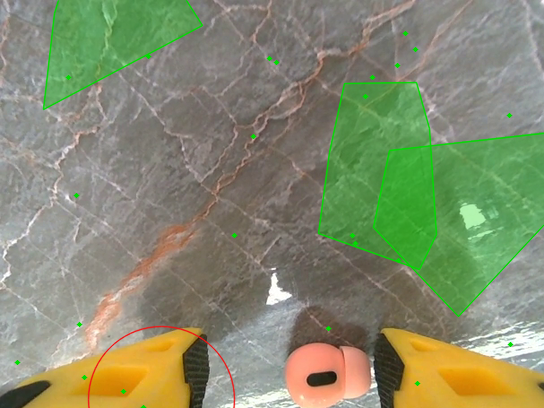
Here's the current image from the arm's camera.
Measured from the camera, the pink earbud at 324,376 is 3.3 inches away.
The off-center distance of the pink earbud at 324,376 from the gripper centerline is 0.3 inches to the right.
